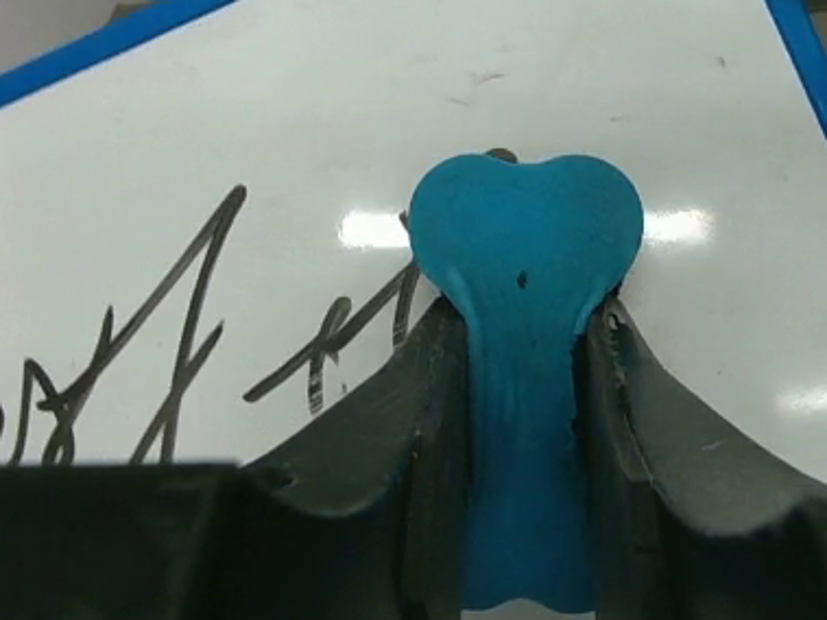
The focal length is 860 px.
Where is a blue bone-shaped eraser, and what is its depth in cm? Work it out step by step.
Pixel: (524, 247)
Opposite edges: (525, 164), (525, 597)
Span in pixels = 597 - 164 = 433 px
Real span ~ 6.0 cm
Depth = focal length * real span / span in pixels = 860 * 6.0 / 433 = 11.9 cm
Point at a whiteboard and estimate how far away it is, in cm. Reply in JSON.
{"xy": [210, 164], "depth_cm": 15.8}
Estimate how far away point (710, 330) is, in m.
0.154
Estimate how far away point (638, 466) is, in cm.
7.6
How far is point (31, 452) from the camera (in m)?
0.157
